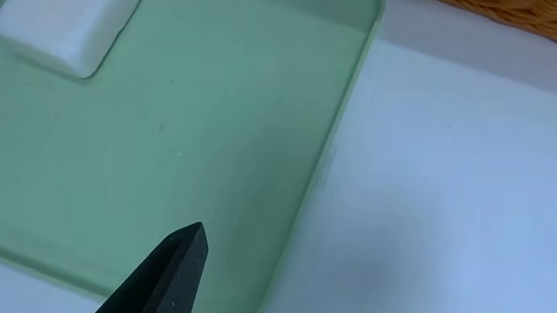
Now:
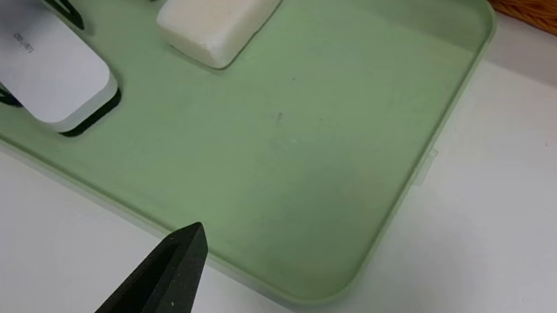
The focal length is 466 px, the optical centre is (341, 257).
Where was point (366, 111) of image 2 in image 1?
[256, 111]
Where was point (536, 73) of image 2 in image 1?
[432, 49]
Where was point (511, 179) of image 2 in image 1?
[416, 169]
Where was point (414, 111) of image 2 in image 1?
[308, 104]
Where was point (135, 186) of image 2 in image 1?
[7, 227]
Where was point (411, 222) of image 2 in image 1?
[317, 229]
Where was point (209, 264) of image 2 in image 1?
hidden
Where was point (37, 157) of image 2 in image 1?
out of view
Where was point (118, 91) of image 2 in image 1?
out of view
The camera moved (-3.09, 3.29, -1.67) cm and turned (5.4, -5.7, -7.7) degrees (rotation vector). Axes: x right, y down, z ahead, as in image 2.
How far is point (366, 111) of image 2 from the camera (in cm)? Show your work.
Same point in image 1: (256, 111)
Lens distortion: small
Corrected for the turn = (256, 111) rotated by (-5.4, 5.7, 7.7) degrees = (321, 153)
Parallax in x = 321 - 366 = -45 px
Pixels from centre = 321 - 341 = -20 px
Depth = (focal length · move right - pixels from centre · move ahead) / parallax = (466 · (-3.09) - (-20) · (-1.67)) / (-45) = (-1439.94 - 33.4) / (-45) = -1473.34 / (-45) = 32.7 cm
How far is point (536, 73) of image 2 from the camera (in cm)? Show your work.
Same point in image 1: (432, 49)
Lens distortion: small
Corrected for the turn = (432, 49) rotated by (-5.4, 5.7, 7.7) degrees = (501, 112)
Parallax in y = 112 - 73 = 39 px
Pixels from centre = 112 - 257 = -145 px
Depth = (focal length · move down - pixels from centre · move ahead) / parallax = (466 · 3.29 - (-145) · (-1.67)) / 39 = (1533.14 - 242.15) / 39 = 1290.99 / 39 = 33.1 cm
